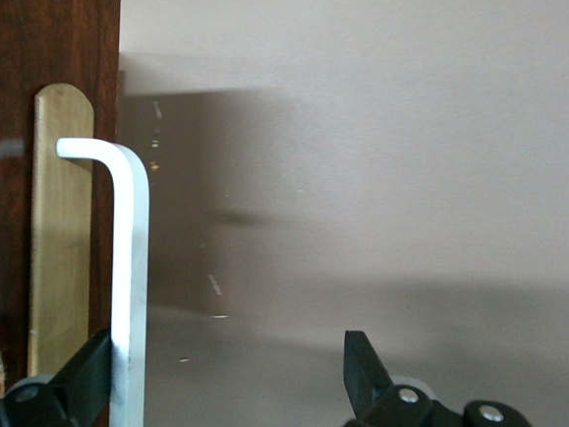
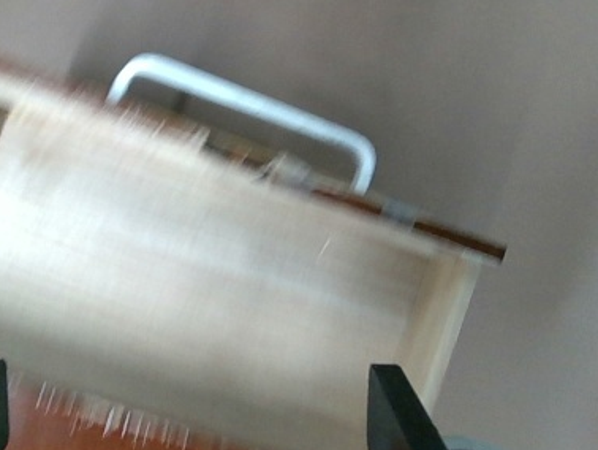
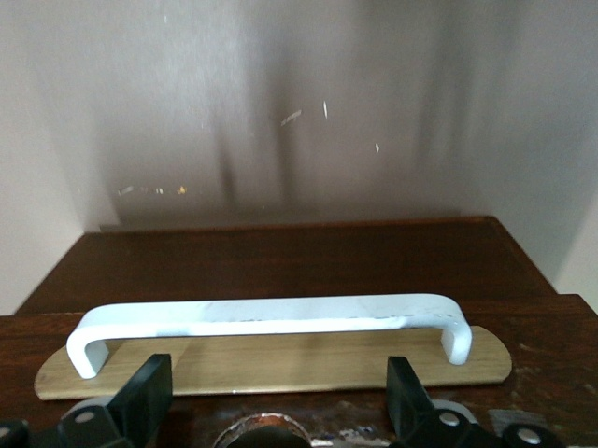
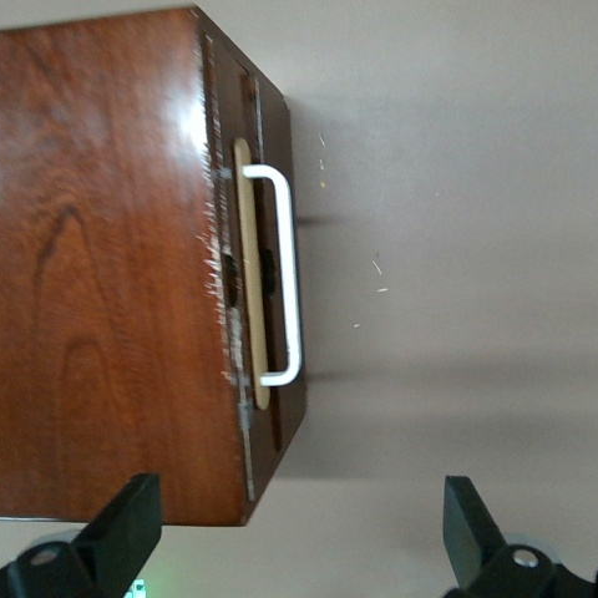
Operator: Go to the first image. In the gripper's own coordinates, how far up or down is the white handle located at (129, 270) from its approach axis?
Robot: Up: 3.8 centimetres
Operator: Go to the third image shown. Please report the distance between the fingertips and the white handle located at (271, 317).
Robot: 3.1 centimetres
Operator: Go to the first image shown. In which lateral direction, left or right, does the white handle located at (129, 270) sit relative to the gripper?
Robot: Left
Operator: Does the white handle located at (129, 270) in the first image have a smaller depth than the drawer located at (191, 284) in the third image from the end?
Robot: Yes
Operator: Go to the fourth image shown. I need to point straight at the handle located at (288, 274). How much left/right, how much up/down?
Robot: Left: 2.4 centimetres; up: 6.7 centimetres
